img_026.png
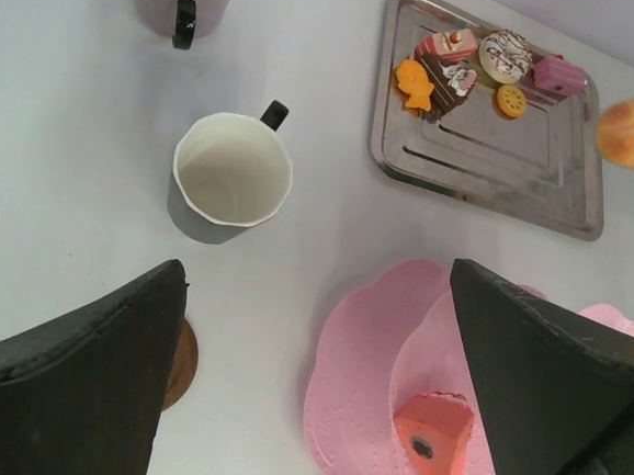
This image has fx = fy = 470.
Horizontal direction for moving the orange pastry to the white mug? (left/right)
left
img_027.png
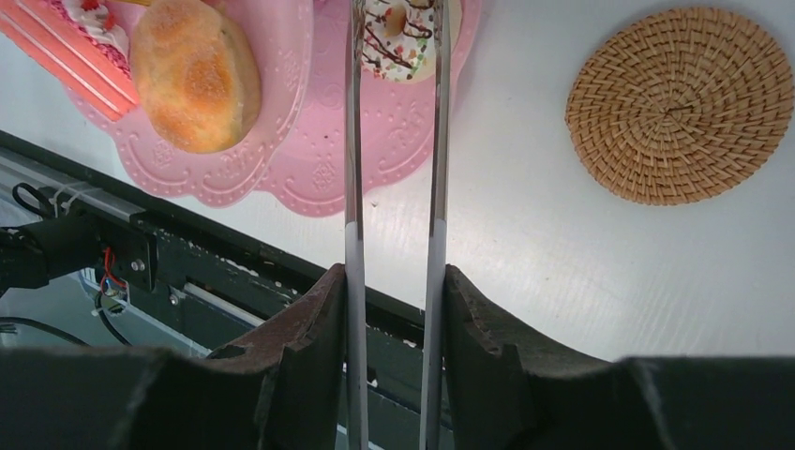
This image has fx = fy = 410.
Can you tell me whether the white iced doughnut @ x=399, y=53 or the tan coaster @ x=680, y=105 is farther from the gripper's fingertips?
tan coaster
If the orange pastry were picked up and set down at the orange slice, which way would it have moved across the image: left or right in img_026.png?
left
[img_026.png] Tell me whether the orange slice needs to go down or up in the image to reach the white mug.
up
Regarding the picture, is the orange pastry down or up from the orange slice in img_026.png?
up
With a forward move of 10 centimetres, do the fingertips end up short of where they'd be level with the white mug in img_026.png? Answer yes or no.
yes
